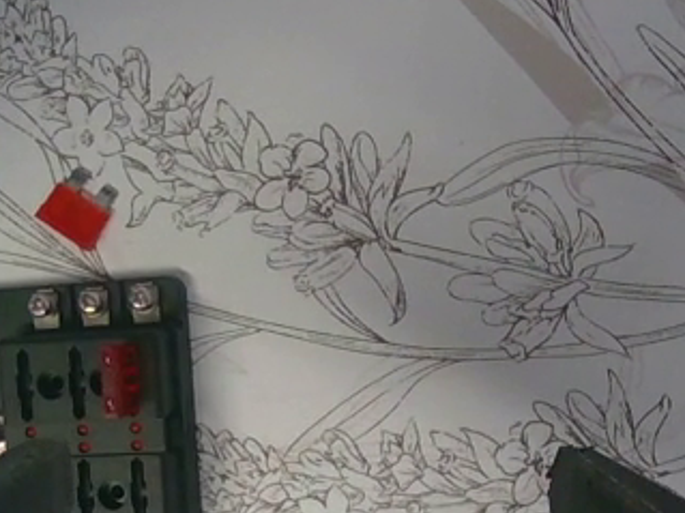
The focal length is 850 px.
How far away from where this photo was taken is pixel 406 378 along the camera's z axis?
0.228 metres

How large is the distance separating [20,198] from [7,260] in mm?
19

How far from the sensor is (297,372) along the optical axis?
0.232 metres

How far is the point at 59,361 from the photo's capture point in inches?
8.71

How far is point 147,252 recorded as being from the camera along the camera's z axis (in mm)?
241

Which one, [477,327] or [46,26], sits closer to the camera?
[477,327]

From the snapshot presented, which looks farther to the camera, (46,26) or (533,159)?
(46,26)

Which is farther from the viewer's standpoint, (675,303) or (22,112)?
(22,112)

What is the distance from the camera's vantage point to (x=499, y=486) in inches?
8.74

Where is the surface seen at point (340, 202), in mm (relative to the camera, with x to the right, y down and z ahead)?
(-1, -14, 234)

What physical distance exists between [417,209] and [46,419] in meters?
0.115

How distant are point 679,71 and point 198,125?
5.04 inches

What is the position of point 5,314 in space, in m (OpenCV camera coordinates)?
(-0.098, 0.017, 0.241)

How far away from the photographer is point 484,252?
227 millimetres

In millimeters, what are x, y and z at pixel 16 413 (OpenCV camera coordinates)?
(-88, 42, 222)

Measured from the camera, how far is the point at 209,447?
0.234 meters

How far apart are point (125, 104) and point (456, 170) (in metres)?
0.096

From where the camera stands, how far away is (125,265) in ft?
0.794

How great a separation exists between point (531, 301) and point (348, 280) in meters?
0.049

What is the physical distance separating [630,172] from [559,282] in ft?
0.109

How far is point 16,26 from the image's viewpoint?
9.94 inches
